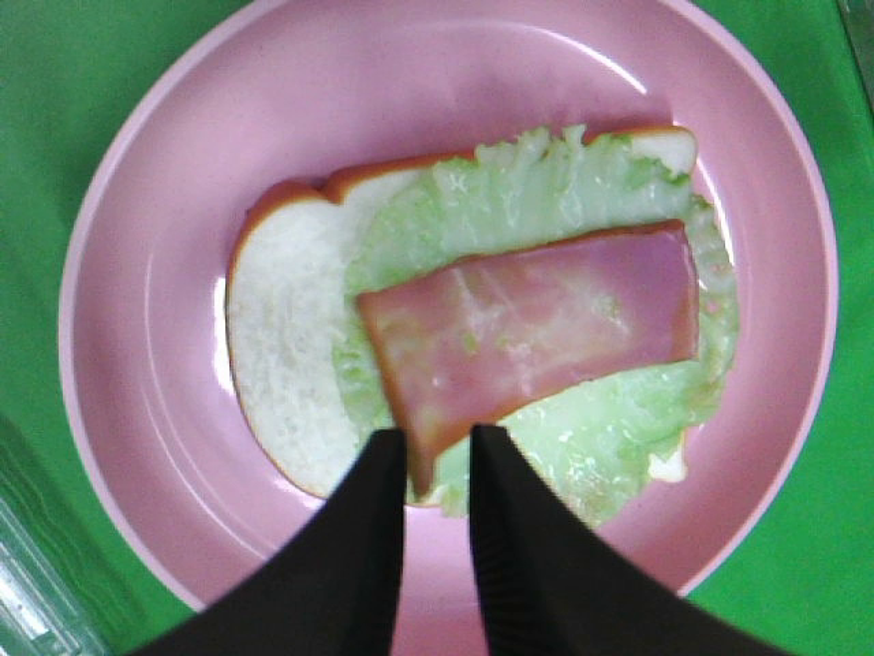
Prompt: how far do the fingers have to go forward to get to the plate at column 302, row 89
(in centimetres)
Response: about 8.2 cm

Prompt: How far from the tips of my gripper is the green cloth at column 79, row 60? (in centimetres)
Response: about 14.4 cm

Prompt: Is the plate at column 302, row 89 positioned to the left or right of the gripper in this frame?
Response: left

